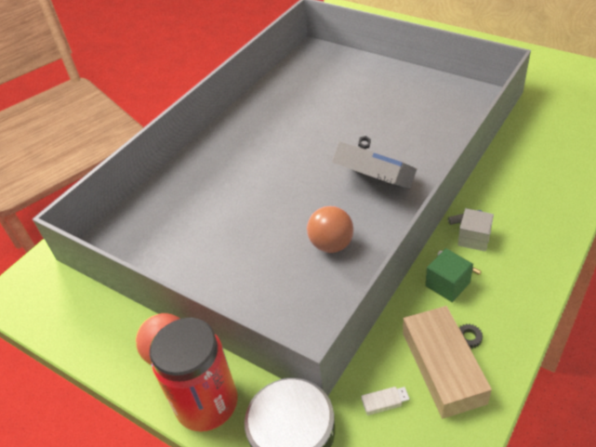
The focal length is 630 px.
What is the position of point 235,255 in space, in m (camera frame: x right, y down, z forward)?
(-0.077, 0.039, 0.785)

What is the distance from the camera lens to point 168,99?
263.6 centimetres

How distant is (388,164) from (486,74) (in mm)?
313

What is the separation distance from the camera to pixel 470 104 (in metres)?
0.951

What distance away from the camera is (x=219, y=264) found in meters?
0.777

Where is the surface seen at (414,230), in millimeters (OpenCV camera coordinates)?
(132, 8, 707)

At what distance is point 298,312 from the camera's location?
0.716 meters

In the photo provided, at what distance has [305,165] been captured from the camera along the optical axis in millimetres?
888

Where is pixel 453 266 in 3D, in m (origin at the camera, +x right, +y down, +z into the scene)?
(0.174, 0.048, 0.696)

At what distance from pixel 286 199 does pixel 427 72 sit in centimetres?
35.7

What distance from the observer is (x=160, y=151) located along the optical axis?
0.902 m

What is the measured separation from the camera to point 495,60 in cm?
95.1

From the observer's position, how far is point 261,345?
0.632 meters

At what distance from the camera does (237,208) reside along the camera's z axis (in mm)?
842

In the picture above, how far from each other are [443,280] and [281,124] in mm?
390

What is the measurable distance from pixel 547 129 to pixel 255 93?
1.495 ft

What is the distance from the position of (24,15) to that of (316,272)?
1405mm

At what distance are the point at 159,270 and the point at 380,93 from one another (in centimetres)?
45.4
